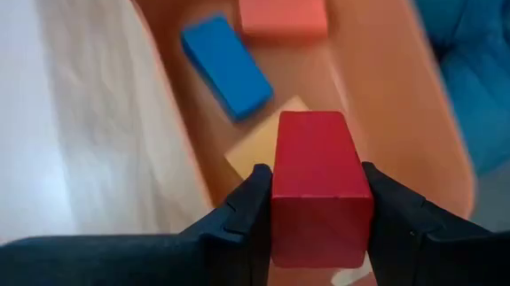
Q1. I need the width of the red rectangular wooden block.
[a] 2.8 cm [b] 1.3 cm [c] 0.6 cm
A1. a

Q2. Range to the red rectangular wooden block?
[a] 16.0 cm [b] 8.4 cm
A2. b

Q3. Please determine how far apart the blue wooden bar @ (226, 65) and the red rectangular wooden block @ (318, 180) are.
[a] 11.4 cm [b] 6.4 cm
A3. a

